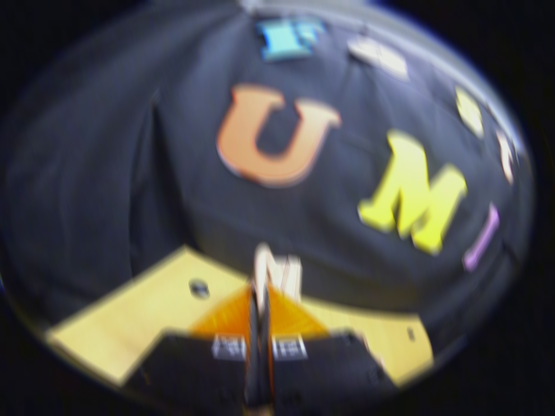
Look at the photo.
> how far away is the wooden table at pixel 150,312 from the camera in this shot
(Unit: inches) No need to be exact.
9 in.
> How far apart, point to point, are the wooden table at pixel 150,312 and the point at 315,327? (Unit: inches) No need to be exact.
14 in.
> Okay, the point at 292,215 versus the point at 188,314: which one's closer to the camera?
The point at 188,314.
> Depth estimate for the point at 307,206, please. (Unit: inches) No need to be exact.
17 in.
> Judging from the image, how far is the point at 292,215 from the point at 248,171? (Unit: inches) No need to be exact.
7 in.
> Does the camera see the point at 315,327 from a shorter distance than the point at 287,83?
Yes.
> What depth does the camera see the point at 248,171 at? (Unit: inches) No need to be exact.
17 in.
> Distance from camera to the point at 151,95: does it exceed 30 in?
No.
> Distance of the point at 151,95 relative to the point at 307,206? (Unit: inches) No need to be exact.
24 in.
